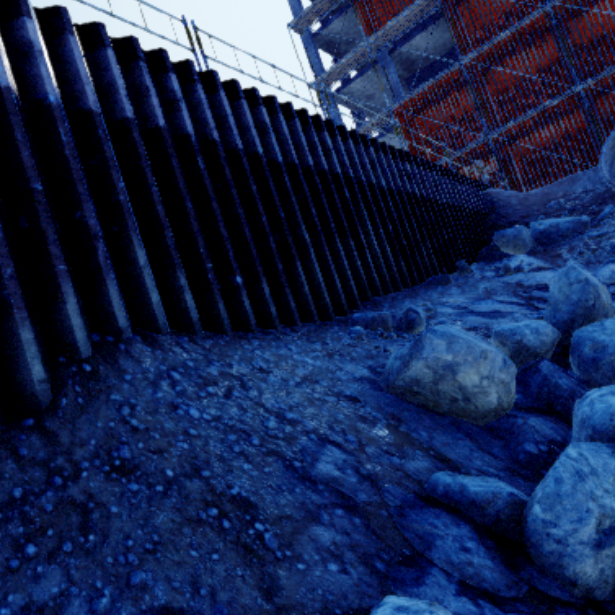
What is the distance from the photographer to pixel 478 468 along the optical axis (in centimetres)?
449

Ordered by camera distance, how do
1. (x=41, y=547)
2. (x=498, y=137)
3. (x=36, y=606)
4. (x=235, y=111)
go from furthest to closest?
(x=498, y=137) → (x=235, y=111) → (x=41, y=547) → (x=36, y=606)

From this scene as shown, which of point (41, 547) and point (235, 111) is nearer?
point (41, 547)

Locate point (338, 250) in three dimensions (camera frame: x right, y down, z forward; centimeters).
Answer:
(48, -94, 927)

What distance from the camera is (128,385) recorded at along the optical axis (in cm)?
439

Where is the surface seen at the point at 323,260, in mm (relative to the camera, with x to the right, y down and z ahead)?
(219, -742, 8805)

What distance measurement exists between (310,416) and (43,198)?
3.19 meters

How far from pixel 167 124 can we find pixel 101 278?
2.78 meters

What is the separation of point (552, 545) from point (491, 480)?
0.70 meters

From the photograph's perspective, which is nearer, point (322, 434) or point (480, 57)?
point (322, 434)

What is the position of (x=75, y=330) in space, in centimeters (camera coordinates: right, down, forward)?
(-210, 21, 451)

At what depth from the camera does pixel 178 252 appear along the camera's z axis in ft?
20.3

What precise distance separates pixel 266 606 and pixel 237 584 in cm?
22

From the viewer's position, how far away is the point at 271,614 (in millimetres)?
2803

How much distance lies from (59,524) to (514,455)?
380 centimetres

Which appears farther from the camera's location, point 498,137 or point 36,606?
point 498,137

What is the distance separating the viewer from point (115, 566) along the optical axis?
289cm

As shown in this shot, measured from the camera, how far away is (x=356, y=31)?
119 feet

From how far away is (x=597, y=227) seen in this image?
49.6ft

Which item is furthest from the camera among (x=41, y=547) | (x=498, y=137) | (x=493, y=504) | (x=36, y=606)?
(x=498, y=137)

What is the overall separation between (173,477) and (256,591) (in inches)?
41.5

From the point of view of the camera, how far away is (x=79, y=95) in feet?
18.5

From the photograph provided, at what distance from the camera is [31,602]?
261 cm
